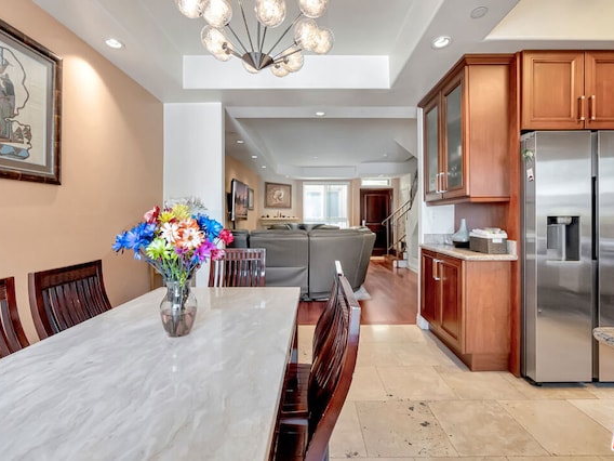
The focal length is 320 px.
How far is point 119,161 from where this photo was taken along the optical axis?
9.39ft

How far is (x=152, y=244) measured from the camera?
1.14 metres

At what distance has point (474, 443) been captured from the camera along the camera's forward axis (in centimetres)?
165

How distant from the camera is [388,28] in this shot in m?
2.61

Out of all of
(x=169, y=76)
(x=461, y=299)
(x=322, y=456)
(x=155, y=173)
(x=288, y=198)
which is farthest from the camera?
(x=288, y=198)

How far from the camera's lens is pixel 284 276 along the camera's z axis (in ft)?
14.7

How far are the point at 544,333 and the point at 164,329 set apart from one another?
7.80ft

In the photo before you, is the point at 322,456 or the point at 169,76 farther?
the point at 169,76

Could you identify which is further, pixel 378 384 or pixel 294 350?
pixel 378 384

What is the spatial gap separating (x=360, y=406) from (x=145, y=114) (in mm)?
3192

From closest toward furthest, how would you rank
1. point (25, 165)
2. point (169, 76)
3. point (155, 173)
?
point (25, 165)
point (169, 76)
point (155, 173)

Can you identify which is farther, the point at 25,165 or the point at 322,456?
the point at 25,165

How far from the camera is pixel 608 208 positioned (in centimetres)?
210

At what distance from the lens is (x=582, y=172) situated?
2.13 meters

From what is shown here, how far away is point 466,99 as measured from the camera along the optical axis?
2459 millimetres

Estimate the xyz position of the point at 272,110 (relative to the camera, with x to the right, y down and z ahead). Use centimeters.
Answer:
(-40, -141, 385)

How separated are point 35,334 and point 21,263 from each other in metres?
0.52

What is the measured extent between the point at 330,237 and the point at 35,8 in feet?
11.3

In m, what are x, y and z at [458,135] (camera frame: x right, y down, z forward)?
(1.25, -0.78, 2.62)

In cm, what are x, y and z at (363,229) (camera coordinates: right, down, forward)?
(89, -1, 504)

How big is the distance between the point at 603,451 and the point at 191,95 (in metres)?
4.04

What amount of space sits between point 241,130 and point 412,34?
9.70 feet

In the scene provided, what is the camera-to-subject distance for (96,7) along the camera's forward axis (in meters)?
2.06
